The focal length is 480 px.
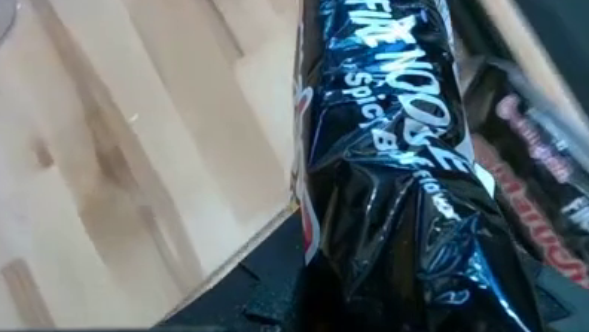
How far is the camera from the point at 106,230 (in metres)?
0.325

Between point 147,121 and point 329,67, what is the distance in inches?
10.24

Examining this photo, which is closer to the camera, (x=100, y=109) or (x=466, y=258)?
(x=466, y=258)

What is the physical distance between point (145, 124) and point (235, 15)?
0.307 feet

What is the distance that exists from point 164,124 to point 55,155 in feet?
0.248

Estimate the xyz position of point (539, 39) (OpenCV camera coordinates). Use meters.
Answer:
(0.156, -0.080, 0.290)

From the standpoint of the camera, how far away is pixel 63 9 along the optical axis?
33.9cm

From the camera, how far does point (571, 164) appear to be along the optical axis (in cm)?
18.6

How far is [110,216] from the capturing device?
12.80 inches

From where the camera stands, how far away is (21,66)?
341mm

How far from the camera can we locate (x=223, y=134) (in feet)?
1.045

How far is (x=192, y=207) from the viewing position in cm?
31.8

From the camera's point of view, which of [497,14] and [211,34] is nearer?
[497,14]

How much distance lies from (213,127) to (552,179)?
0.684 feet

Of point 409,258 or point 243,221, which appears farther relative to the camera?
point 243,221

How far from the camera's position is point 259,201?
31.3 cm

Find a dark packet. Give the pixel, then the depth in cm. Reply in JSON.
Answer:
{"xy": [405, 206], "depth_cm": 6.8}

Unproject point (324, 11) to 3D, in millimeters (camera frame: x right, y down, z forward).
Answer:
(6, -30, 93)
